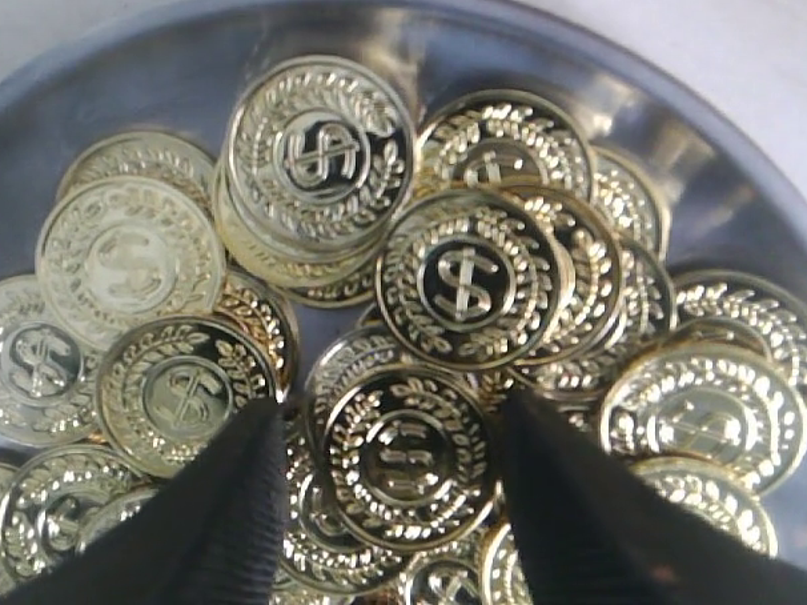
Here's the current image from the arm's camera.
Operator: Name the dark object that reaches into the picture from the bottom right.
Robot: It is one of the gripper's dark fingers.
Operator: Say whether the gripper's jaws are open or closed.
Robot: The jaws are open, with a gap between them.
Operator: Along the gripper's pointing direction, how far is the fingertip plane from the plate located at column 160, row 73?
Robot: approx. 2.4cm
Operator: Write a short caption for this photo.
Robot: Shiny gold coins with dollar signs lie heaped on a round metal plate beneath a dark gripper.
